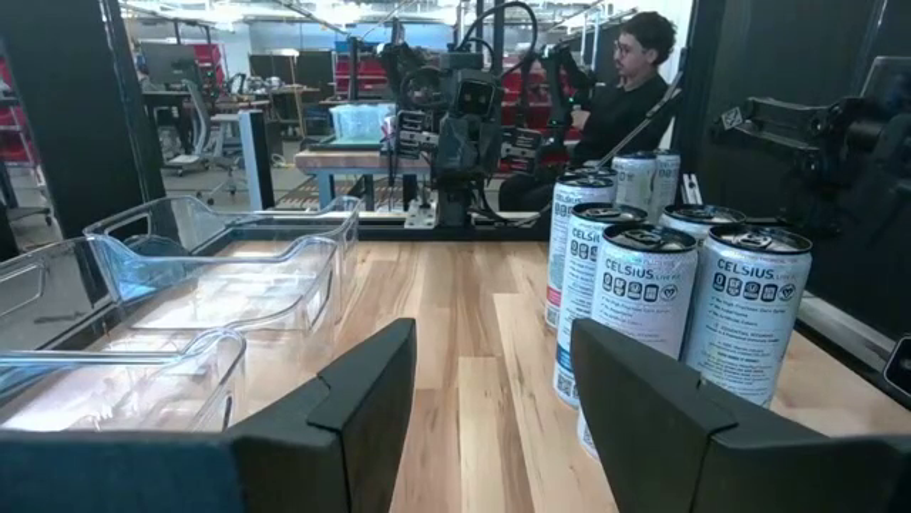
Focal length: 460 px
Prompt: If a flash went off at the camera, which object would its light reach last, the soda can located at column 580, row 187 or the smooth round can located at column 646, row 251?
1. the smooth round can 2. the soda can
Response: 2

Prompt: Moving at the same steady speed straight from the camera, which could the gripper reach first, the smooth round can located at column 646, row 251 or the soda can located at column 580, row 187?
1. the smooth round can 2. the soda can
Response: 1

